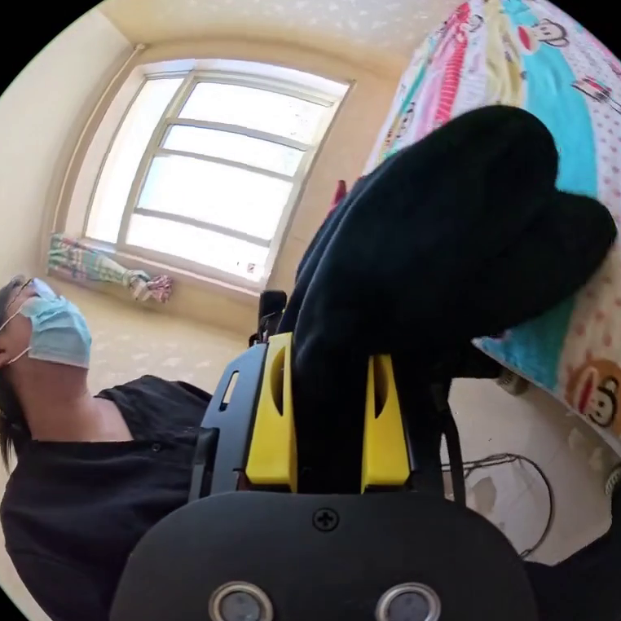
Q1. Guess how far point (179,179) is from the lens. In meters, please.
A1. 1.49

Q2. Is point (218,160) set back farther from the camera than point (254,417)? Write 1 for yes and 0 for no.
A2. 1

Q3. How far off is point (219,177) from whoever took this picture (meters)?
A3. 1.49

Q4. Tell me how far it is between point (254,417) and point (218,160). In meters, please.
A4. 1.94

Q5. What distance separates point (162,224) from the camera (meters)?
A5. 1.56

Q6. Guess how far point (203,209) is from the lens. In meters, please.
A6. 1.55

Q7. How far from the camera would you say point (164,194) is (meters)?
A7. 1.51

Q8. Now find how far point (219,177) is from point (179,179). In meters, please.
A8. 0.35

